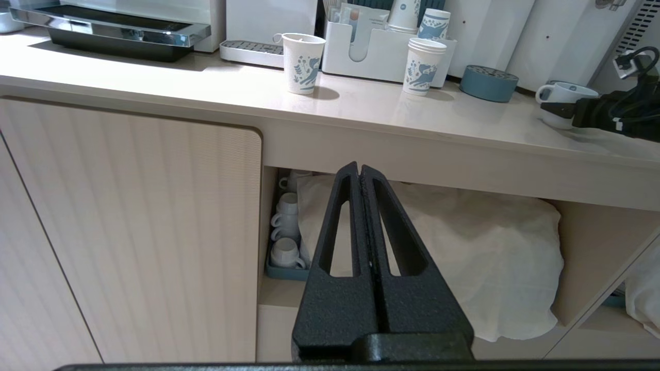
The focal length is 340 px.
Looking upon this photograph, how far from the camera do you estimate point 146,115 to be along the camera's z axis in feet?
1.703

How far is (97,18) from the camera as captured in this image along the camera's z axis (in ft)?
2.076

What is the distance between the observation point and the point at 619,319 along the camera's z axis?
0.935 meters

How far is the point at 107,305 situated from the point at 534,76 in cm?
115.0

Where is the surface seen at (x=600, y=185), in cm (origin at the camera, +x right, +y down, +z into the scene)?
(49.7, -0.2, 62.3)

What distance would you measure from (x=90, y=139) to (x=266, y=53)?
0.361 m

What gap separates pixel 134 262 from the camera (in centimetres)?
68.8

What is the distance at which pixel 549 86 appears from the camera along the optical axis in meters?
0.652

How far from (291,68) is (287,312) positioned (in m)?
0.563

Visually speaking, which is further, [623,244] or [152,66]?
[623,244]

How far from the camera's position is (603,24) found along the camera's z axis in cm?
74.1

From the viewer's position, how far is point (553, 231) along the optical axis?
0.902 m

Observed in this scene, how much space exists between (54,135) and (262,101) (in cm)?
33.2

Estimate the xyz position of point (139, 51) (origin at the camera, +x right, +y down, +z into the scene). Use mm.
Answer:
(-355, -250, 623)

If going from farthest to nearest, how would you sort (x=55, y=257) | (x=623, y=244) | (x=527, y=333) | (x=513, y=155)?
1. (x=527, y=333)
2. (x=623, y=244)
3. (x=55, y=257)
4. (x=513, y=155)

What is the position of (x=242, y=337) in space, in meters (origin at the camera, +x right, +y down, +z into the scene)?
(-0.224, 0.377, 0.841)

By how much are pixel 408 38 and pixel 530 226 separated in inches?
22.64

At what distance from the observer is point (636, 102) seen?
53.9 cm

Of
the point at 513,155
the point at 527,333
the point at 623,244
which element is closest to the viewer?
the point at 513,155

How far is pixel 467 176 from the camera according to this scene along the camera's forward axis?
0.605 m

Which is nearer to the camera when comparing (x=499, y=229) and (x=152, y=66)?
(x=152, y=66)

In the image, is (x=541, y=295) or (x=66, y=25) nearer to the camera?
(x=66, y=25)

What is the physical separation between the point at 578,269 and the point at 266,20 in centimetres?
97.5
